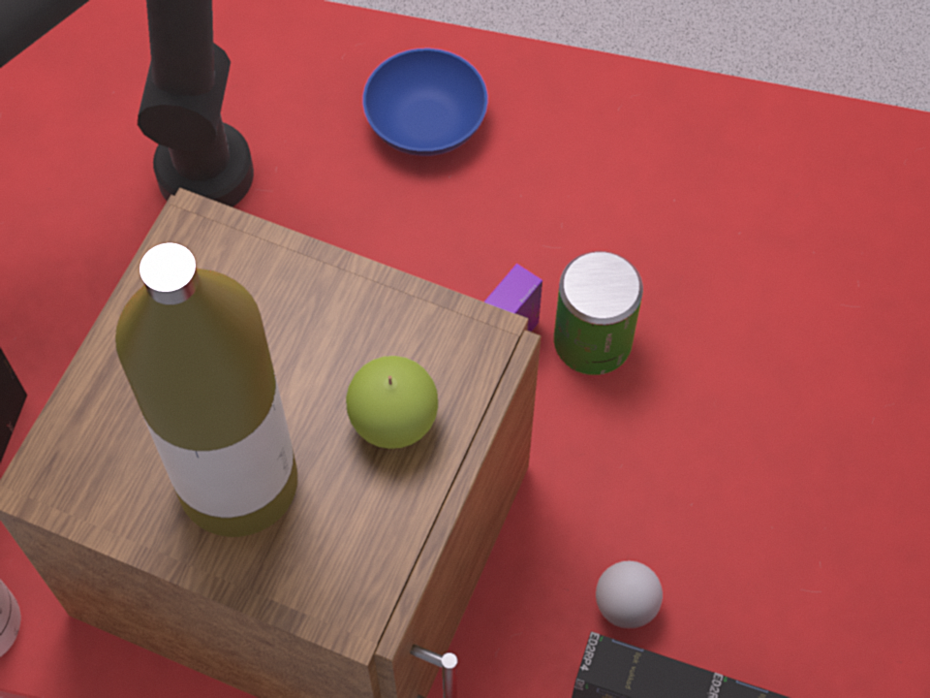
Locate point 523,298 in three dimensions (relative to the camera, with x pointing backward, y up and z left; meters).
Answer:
(-1.442, 0.046, -0.052)

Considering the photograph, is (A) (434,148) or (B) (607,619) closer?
(B) (607,619)

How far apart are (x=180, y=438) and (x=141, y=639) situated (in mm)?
411

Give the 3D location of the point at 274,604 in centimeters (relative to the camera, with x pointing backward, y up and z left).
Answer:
(-112.9, -17.9, 13.3)

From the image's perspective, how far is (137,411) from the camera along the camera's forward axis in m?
1.196

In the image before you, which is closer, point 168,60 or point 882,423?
point 168,60

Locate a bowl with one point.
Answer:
(425,101)

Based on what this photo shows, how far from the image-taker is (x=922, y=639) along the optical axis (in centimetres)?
138.6

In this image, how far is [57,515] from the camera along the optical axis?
45.61 inches

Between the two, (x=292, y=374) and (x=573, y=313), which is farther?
(x=573, y=313)

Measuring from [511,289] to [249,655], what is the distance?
1.354 ft

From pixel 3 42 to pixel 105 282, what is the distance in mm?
336

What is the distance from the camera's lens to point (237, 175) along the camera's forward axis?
155.7cm

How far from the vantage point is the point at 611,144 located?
1.615m

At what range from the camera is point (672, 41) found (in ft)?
8.596

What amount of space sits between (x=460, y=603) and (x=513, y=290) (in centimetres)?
28.7

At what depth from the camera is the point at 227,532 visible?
114.4 cm

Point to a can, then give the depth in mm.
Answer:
[597, 312], 1404 mm

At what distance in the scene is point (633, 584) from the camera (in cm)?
134.8
